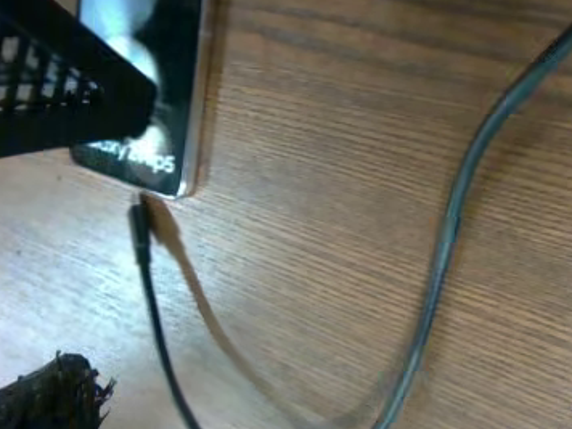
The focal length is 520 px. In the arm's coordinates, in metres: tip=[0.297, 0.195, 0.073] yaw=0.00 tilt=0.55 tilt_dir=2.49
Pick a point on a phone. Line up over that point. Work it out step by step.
Phone: at (167, 102)
Where the gripper would land: (460, 280)
Error right in the picture ≈ -0.117 m
Error up in the picture ≈ 0.059 m
Picture right, in the arm's axes = (cos(yaw), sin(yaw)) = (cos(0.00), sin(0.00)) = (1.000, 0.000)
Picture up, in the arm's axes = (-sin(yaw), cos(yaw)) = (0.000, 1.000)
Move = error right × picture right + error up × picture up = -0.117 × (1.000, 0.000) + 0.059 × (0.000, 1.000) = (-0.117, 0.059) m
Target = tip + move = (0.297, 0.195) + (-0.117, 0.059) = (0.180, 0.254) m
Distance to move = √((-0.117)² + 0.059²) = 0.131 m
Already lined up (within 0.02 m)? 0.131 ≥ 0.02, so no
